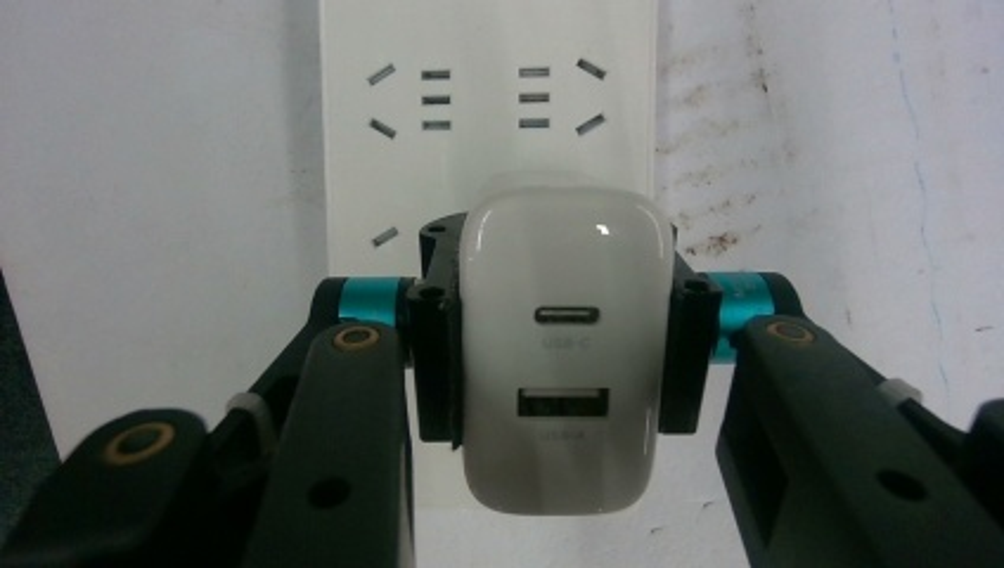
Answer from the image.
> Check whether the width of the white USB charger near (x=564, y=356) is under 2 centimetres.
Nope.
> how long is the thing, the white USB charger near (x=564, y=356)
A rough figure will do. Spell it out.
Six centimetres.
